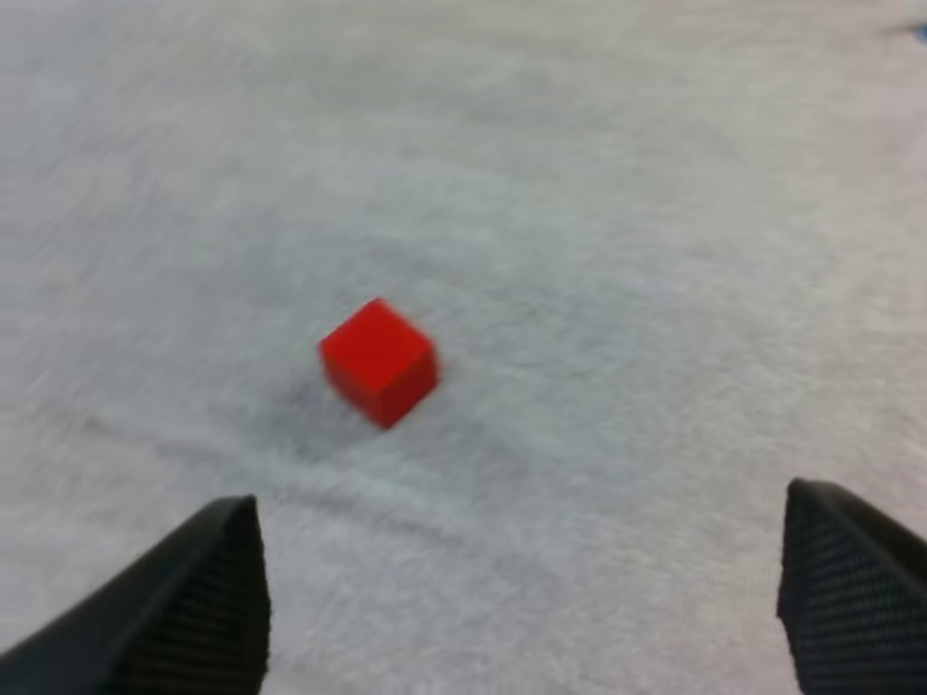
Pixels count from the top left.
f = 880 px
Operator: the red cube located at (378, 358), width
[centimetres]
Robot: 5.2
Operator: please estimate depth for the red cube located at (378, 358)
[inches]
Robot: 15.8
